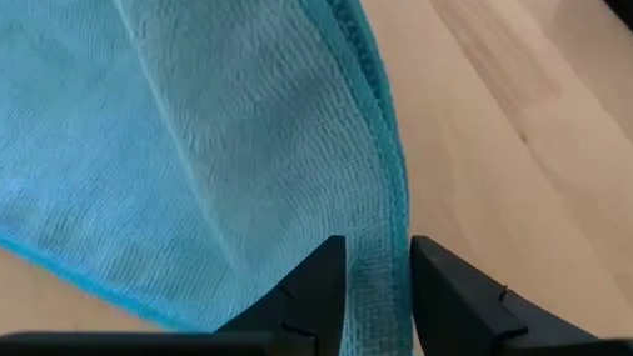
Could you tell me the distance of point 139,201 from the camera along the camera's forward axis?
0.554 ft

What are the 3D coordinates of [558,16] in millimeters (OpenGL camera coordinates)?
(132, 88, -213)

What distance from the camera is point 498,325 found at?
0.059 m

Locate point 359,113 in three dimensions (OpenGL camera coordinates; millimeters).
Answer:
(12, 18, -114)

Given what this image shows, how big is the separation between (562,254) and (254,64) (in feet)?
0.458

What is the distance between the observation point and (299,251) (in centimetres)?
13.3

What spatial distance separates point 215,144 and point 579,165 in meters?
0.157

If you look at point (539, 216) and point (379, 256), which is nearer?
point (379, 256)

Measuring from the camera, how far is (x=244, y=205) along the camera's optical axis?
14.1cm

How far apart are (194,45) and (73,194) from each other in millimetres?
92

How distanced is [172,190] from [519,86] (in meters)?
0.169

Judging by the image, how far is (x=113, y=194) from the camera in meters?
0.171

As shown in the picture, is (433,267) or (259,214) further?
(259,214)

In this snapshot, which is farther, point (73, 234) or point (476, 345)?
point (73, 234)

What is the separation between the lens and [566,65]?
19.9 centimetres

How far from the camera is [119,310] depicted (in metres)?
0.156

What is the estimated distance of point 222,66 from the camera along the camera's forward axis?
127 mm

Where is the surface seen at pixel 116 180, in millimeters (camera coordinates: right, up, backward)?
(-83, -1, -174)

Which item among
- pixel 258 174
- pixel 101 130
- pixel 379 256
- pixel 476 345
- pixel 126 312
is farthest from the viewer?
pixel 101 130

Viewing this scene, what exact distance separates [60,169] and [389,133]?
144 mm

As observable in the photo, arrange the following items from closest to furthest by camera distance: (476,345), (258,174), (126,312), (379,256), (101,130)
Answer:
(476,345)
(379,256)
(258,174)
(126,312)
(101,130)

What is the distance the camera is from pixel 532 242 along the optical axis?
0.526 feet

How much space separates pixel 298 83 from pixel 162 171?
8.3 centimetres
